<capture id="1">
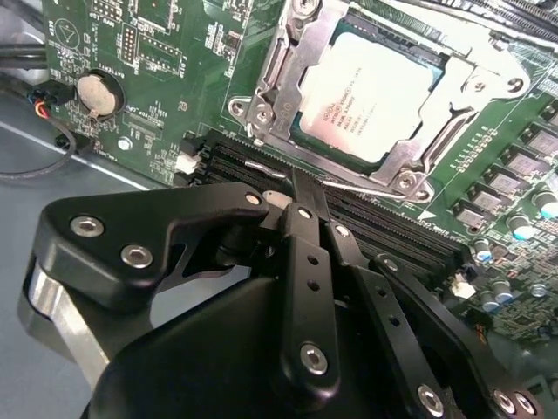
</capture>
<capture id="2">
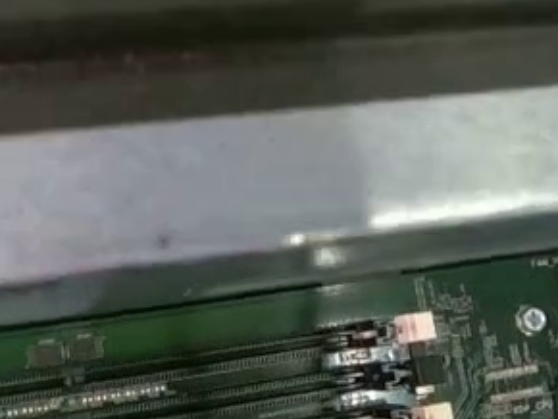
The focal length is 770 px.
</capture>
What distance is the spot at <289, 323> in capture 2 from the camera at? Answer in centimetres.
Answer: 19.0 centimetres
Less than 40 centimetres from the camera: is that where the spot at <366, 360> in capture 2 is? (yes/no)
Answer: Yes
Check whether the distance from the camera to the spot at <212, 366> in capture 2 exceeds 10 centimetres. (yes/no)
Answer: Yes
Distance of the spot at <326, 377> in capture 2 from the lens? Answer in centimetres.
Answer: 18.8 centimetres
